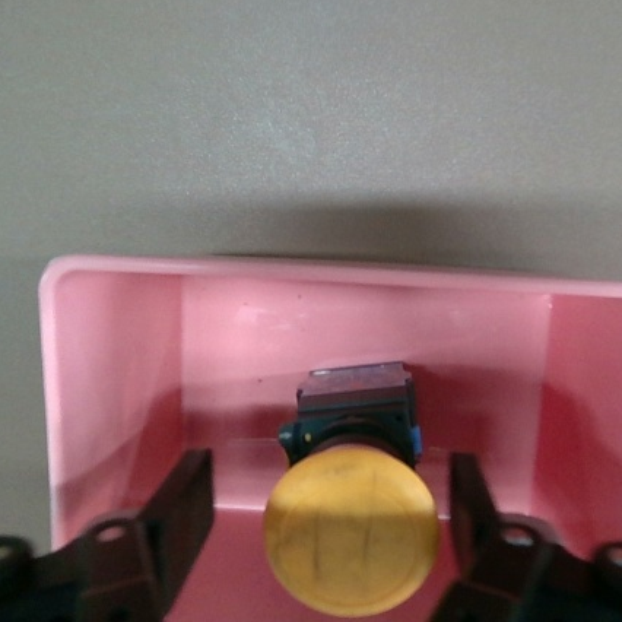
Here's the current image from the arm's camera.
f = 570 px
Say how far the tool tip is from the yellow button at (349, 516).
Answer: Approximately 4.3 centimeters.
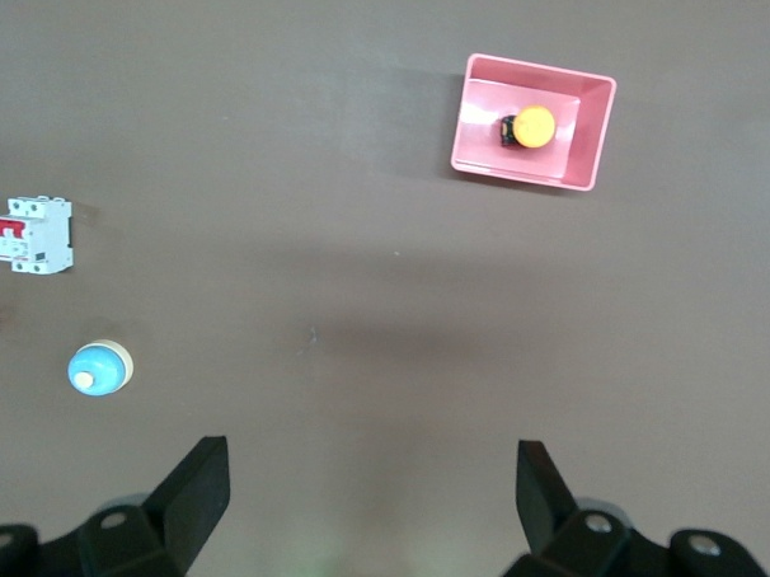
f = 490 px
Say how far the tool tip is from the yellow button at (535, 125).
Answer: Approximately 38.1 centimeters.
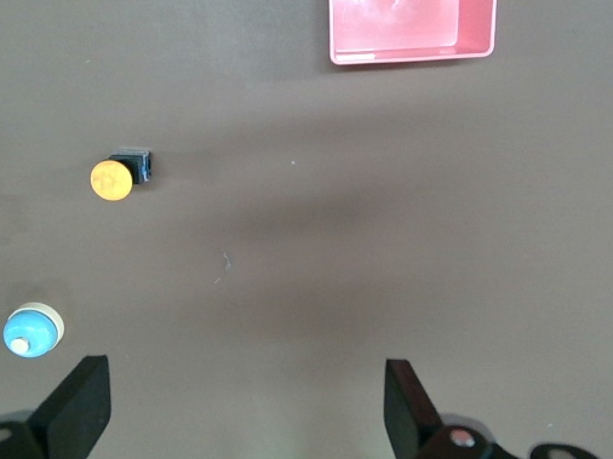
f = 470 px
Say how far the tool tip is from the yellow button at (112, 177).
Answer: Approximately 32.6 centimeters.
